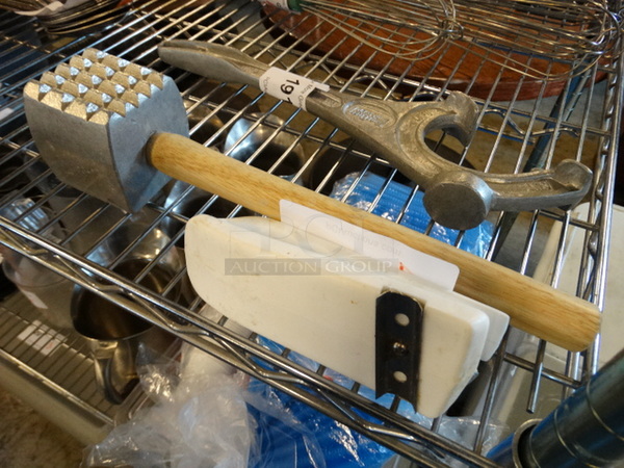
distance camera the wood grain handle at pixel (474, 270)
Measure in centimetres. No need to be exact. 27 cm
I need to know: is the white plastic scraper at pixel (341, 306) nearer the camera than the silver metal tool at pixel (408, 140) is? yes
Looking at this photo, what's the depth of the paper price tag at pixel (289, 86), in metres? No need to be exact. 0.37 m
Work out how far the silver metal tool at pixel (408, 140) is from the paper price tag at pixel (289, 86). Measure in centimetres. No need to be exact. 8 cm
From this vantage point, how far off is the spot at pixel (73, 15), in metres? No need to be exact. 0.44 m
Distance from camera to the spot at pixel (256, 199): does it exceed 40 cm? no
